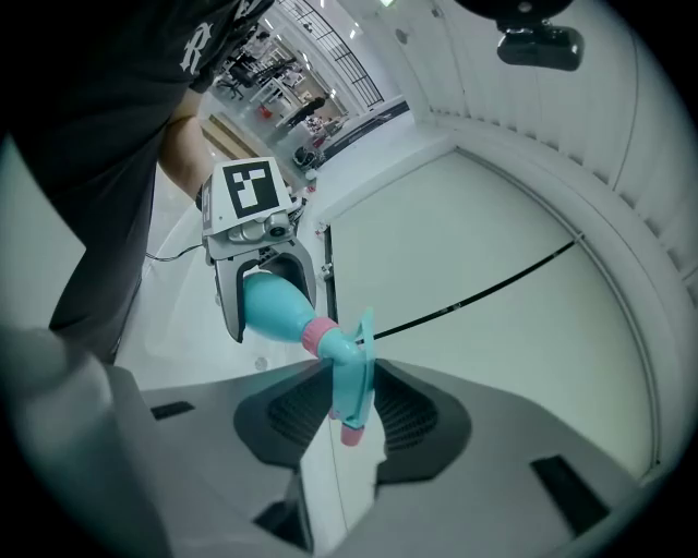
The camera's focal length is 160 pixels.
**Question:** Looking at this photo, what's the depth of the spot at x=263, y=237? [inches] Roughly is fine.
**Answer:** Approximately 7 in

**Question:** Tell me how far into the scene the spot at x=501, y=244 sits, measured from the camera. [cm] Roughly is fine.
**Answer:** Approximately 90 cm

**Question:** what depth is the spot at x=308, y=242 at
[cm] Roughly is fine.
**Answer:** Approximately 202 cm

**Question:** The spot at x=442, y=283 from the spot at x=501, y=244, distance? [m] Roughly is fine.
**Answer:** Approximately 0.52 m

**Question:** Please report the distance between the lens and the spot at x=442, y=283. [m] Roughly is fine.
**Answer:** Approximately 1.05 m

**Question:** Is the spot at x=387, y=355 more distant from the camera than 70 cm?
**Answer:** Yes

